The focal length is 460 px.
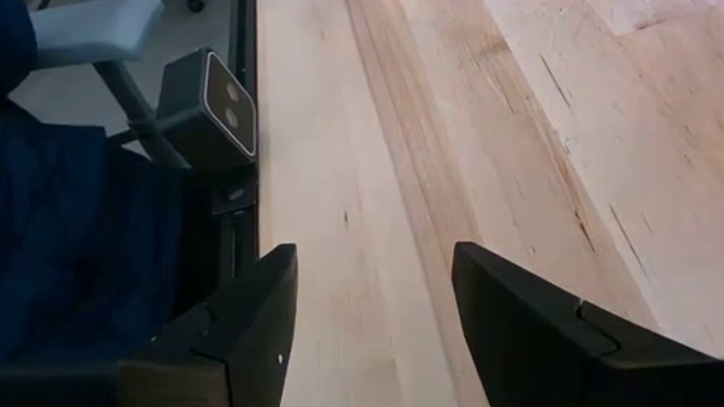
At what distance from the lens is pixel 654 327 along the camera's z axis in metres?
0.156

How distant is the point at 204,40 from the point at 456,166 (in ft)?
5.700

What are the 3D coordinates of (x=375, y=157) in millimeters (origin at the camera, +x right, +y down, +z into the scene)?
(6, -22, 224)

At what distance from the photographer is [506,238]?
0.607ft

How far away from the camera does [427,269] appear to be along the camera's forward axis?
0.614ft

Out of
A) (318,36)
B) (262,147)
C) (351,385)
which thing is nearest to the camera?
(351,385)

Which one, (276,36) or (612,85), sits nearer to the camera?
(612,85)

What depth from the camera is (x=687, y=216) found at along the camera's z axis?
17.1cm

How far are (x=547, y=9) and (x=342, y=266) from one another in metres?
0.175

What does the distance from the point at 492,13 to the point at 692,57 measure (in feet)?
0.319

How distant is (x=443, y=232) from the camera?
0.194 meters

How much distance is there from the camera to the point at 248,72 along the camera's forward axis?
288 mm

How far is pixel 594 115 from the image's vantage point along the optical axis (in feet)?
0.668

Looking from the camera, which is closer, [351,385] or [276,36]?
[351,385]

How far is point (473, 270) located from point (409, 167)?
0.122 meters

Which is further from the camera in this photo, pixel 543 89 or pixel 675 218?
pixel 543 89

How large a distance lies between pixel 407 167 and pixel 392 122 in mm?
31

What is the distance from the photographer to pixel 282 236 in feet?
0.706

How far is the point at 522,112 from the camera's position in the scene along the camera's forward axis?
8.46 inches

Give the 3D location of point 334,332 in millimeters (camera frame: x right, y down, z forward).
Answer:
(-11, 51, 184)

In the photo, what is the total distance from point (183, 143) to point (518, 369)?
6.91 inches

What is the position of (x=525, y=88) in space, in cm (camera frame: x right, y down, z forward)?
(7.8, -5.5, 22.2)

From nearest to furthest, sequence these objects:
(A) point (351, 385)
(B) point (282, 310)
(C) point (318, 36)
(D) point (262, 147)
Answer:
(B) point (282, 310) < (A) point (351, 385) < (D) point (262, 147) < (C) point (318, 36)
